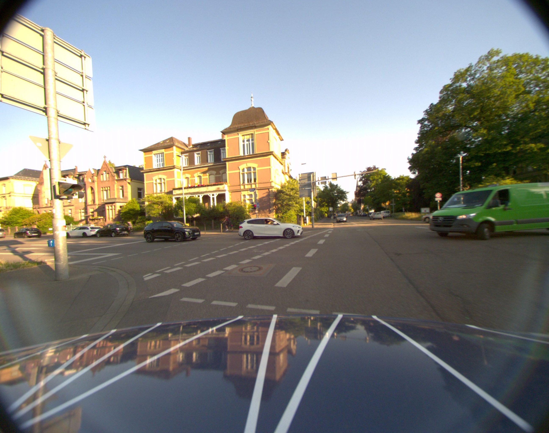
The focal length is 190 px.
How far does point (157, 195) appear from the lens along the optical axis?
3396 centimetres

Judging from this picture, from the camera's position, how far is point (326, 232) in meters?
16.7

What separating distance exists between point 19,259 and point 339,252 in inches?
672

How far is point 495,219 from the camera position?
319 inches

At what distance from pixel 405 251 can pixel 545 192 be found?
22.9 feet

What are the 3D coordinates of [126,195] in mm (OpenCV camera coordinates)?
(-29152, -4518, 37749)

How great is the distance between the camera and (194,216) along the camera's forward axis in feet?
103

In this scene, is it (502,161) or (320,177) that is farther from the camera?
(502,161)

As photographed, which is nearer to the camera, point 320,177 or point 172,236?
point 172,236

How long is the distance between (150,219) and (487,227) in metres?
40.4

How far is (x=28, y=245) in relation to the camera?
17.2m

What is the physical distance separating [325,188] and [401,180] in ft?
96.9

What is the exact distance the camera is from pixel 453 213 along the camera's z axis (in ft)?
29.1

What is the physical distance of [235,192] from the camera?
29884 millimetres

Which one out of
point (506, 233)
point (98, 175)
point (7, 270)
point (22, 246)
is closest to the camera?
point (7, 270)

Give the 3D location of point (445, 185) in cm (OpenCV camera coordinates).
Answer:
(3432, -680, 3902)

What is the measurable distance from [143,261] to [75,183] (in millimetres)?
51325

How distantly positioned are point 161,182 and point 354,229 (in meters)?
32.2

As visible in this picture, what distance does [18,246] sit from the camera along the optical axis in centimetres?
1699

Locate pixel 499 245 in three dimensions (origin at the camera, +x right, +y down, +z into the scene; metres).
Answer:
(8.68, 1.06, 7.46)

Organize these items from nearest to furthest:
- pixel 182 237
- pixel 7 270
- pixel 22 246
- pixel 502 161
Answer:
pixel 7 270 < pixel 182 237 < pixel 22 246 < pixel 502 161

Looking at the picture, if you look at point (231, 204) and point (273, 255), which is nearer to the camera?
point (273, 255)

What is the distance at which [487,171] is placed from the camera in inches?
1206
